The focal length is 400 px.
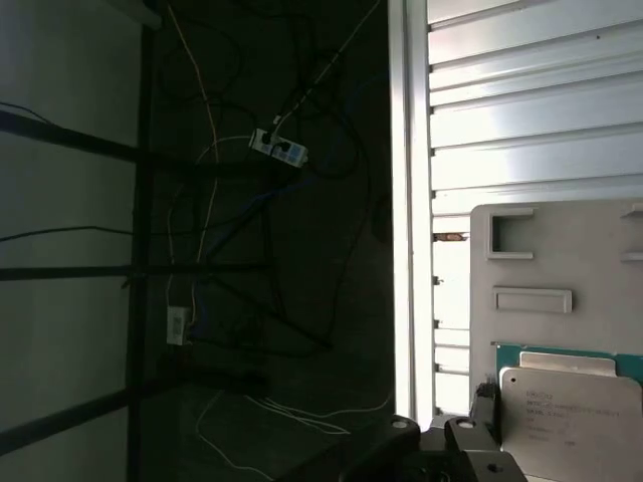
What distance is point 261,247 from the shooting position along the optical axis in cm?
139.8

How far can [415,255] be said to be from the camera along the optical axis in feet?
1.163

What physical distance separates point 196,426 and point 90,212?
88.7 centimetres

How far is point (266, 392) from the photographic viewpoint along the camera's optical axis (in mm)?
1362

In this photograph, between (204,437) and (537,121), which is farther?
(204,437)

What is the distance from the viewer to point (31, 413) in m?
1.298

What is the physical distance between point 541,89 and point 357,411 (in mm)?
1092

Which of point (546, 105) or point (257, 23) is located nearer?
point (546, 105)

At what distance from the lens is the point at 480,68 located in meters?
0.339

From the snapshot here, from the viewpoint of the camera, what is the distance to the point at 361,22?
1.265 m

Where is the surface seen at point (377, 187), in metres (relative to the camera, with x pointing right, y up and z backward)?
(0.177, 0.188, -1.220)

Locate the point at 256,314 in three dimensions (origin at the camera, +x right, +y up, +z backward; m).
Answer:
(-0.219, -0.231, -1.394)

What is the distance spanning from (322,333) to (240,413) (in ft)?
1.460

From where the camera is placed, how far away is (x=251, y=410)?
54.65 inches

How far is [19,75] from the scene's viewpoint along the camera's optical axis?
125.2 cm

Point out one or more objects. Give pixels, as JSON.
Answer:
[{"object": "cpu", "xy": [572, 412]}]

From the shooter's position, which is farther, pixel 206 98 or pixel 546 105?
pixel 206 98

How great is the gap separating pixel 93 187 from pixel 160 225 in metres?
0.295
